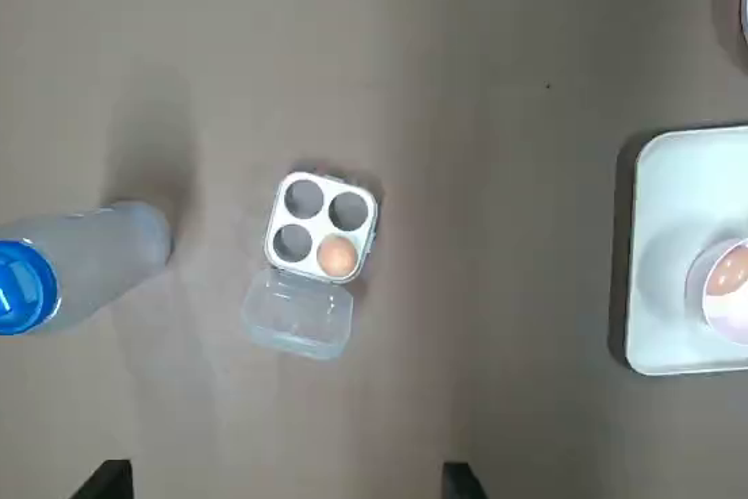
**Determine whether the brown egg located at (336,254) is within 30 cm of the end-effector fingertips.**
No.

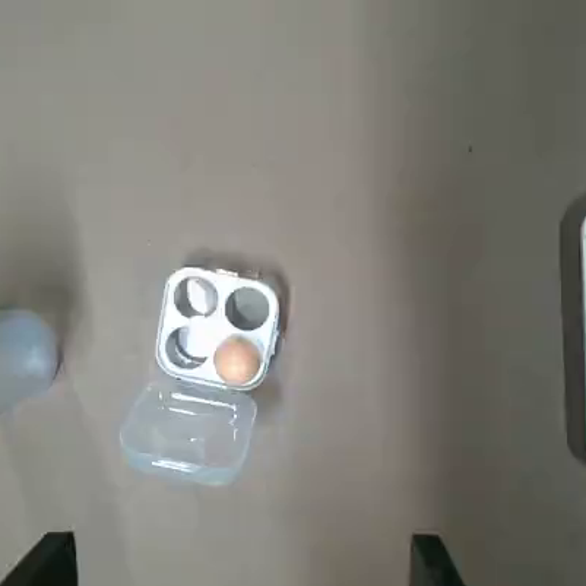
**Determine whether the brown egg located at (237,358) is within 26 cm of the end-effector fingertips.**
No.

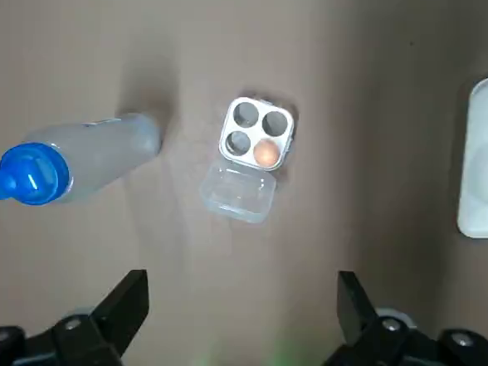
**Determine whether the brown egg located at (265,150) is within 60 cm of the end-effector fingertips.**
Yes.

